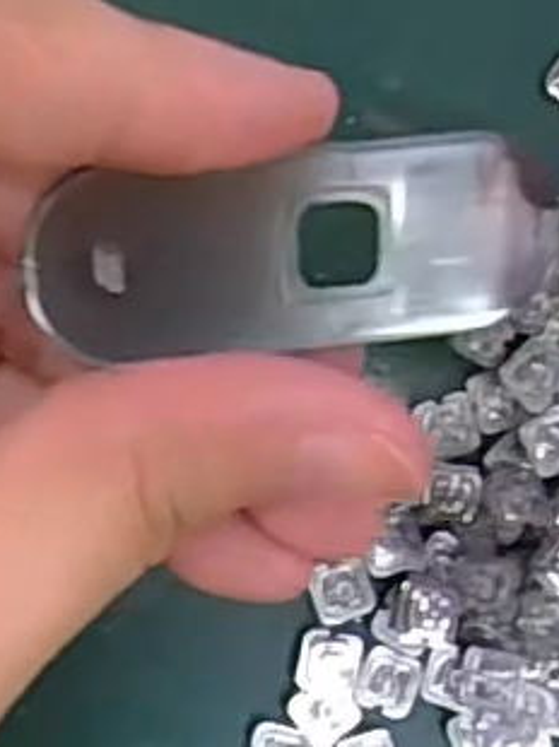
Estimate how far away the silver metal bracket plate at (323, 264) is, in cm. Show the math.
Edges: (20, 278), (558, 220)
Real size ≈ 5.1 cm
Size in the image = √((558 - 20)² + (278 - 220)²) = 541 px
Focal length ≈ 1370 px
Distance = focal length · real size / size in the image = 1370 · 5.1 / 541 = 12.9 cm
